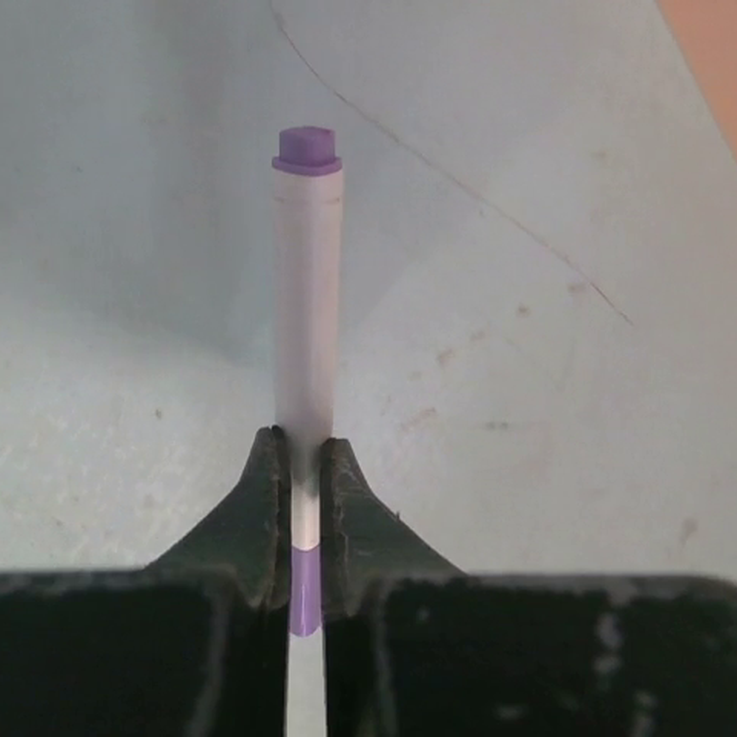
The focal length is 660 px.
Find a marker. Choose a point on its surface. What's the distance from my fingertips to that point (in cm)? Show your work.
Where the fingertips would meet: at (314, 450), depth ≈ 14.9 cm
Marker: at (306, 172), depth ≈ 11.2 cm
Forward = object depth − fingertip depth = 11.2 − 14.9 = -3.7 cm
Right of the fingertips ≈ -0.1 cm
Down from the fingertips ≈ -5.1 cm
Total distance = √(forward² + right² + down²) = √((-3.7)² + (-0.1)² + (-5.1)²) = 6.3 cm
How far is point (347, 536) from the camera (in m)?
0.088
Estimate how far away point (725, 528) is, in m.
0.279
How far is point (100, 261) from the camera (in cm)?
14.2
